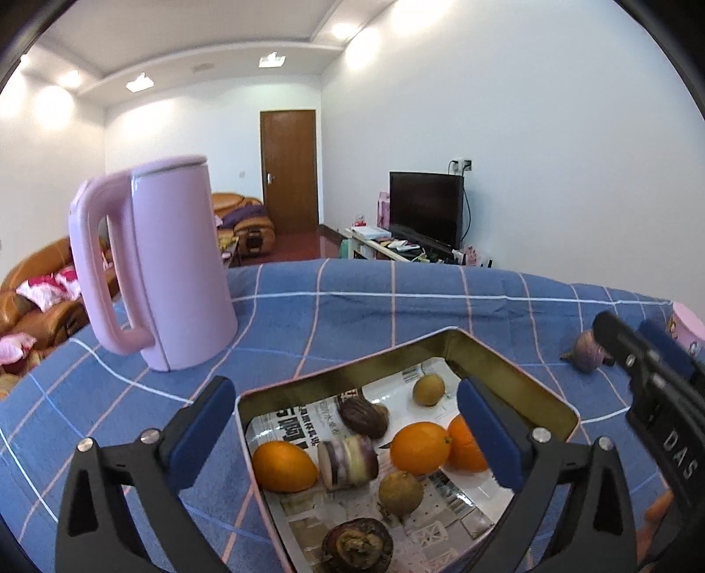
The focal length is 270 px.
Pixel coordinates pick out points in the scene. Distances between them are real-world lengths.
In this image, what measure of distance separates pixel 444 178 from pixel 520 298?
1370 millimetres

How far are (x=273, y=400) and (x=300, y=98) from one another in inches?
178.62

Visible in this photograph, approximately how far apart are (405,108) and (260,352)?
2266 millimetres

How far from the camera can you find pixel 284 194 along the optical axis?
151.61 inches

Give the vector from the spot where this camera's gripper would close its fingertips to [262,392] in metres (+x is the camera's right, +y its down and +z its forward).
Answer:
(-0.055, 0.025, 0.037)

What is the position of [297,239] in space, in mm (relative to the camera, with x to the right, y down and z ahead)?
(-696, -906, 3811)

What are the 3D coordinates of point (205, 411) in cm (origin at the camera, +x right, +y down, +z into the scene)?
(-4.7, 3.7, 7.7)

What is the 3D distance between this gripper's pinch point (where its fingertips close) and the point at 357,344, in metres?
0.15

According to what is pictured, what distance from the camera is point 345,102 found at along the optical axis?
2.66 m

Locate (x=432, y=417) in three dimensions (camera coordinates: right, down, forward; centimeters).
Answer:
(7.1, 9.4, 19.7)

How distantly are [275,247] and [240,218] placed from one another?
0.65m

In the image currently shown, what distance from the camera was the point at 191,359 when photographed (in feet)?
0.83

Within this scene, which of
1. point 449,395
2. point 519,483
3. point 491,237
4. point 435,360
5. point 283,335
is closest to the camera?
point 519,483

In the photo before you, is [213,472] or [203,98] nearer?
[213,472]

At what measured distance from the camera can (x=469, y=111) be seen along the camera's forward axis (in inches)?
47.15

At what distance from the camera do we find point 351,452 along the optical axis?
0.14m

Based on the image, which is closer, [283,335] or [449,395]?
[449,395]

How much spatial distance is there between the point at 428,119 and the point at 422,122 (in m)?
0.08

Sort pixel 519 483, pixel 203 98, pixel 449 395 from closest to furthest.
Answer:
pixel 519 483 < pixel 449 395 < pixel 203 98

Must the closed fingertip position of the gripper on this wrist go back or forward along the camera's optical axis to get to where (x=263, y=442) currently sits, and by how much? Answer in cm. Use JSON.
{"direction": "forward", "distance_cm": 3.8}

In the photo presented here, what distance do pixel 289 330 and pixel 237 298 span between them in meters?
0.10

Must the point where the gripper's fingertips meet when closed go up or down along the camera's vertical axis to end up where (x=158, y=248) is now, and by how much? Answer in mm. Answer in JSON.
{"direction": "up", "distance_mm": 83}

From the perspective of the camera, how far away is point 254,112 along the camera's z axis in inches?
123.95

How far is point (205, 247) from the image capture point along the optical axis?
24.5 cm

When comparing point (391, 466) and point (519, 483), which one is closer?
point (519, 483)

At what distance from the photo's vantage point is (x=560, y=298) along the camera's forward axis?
27.7cm

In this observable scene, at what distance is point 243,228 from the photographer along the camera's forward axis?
2.84 meters
